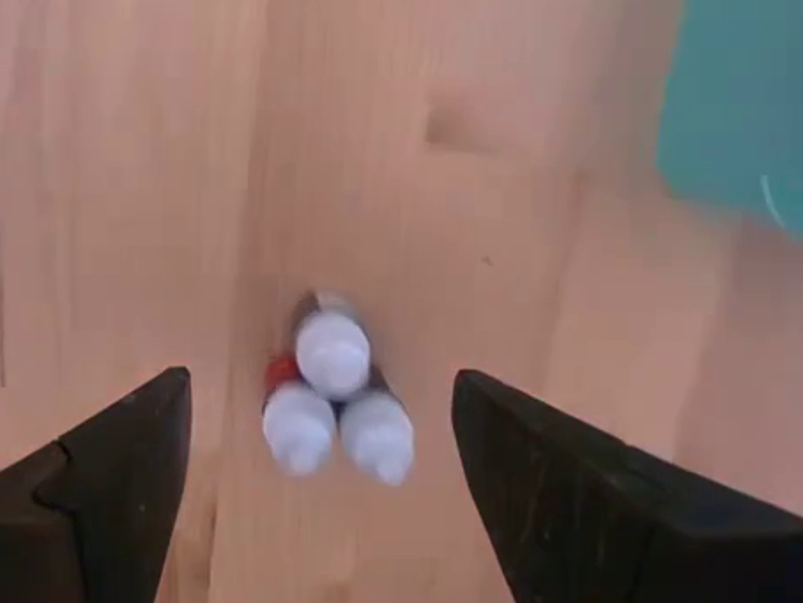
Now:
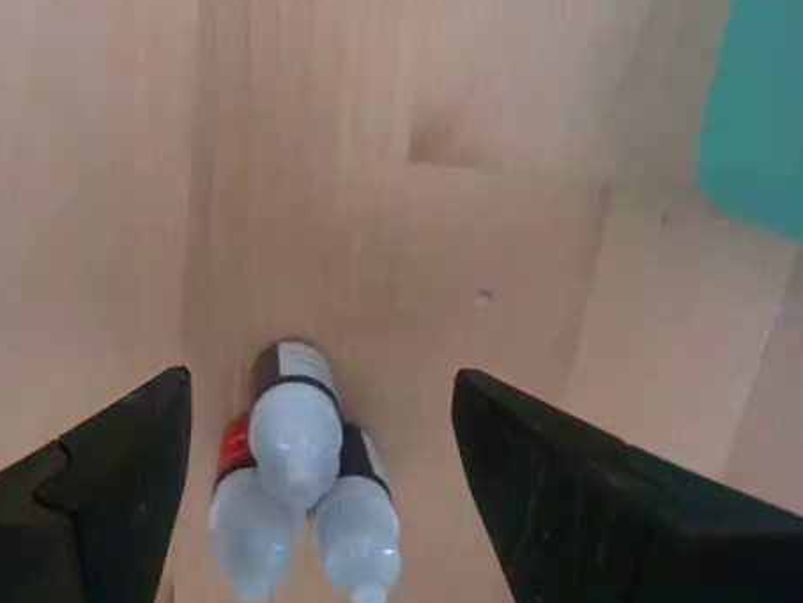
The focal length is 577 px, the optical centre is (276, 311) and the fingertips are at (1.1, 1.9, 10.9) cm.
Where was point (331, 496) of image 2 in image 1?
[359, 399]
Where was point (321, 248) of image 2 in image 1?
[353, 217]
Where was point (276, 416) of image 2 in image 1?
[318, 338]
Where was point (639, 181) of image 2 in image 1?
[608, 168]
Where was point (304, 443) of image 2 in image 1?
[340, 356]
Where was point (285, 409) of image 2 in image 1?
[325, 332]
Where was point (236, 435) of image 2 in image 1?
[279, 365]
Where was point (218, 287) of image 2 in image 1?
[269, 246]
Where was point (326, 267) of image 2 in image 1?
[357, 233]
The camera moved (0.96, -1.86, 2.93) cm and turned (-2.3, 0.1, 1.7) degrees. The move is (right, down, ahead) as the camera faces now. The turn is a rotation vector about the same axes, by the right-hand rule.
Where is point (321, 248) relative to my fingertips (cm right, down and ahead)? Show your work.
Match in image 1: (353, 217)
Lens distortion: small
Corrected for the turn = (353, 217) rotated by (2.3, -0.1, -1.7) degrees = (349, 191)
Shift in y = 191 - 248 = -57 px
Pixels from centre = 191 - 311 = -120 px
Depth = (focal length * move down - pixels from centre * move ahead) / shift = (577 * (-1.86) - (-120) * 2.93) / (-57) = (-1073.22 - (-351.6)) / (-57) = -721.62 / (-57) = 12.7 cm
Right of the camera = (x - centre x) * depth / focal length = (321 - 276) * 12.7 / 577 = 1.0 cm
Down from the camera = (y - centre y) * depth / focal length = (248 - 311) * 12.7 / 577 = -1.4 cm
From the fingertips = (right, down, depth) - fingertips = (1.0, -1.4, 12.7) - (1.1, 1.9, 10.9) = (-0.1, -3.3, 1.8) cm
Would closing now pinch that exact spot? no
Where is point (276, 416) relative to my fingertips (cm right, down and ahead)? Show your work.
Match in image 1: (318, 338)
Lens distortion: small
Corrected for the turn = (318, 338) rotated by (2.3, -0.1, -1.7) degrees = (317, 314)
Shift in y = 314 - 416 = -102 px
Pixels from centre = 314 - 311 = 3 px
Depth = (focal length * move down - pixels from centre * move ahead) / shift = (577 * (-1.86) - 3 * 2.93) / (-102) = (-1073.22 - 8.79) / (-102) = -1082.01 / (-102) = 10.6 cm
Right of the camera = (x - centre x) * depth / focal length = (276 - 276) * 10.6 / 577 = 0.0 cm
Down from the camera = (y - centre y) * depth / focal length = (416 - 311) * 10.6 / 577 = 1.9 cm
From the fingertips = (right, down, depth) - fingertips = (0.0, 1.9, 10.6) - (1.1, 1.9, 10.9) = (-1.1, 0.0, -0.3) cm
Would closing now pinch that exact spot? yes
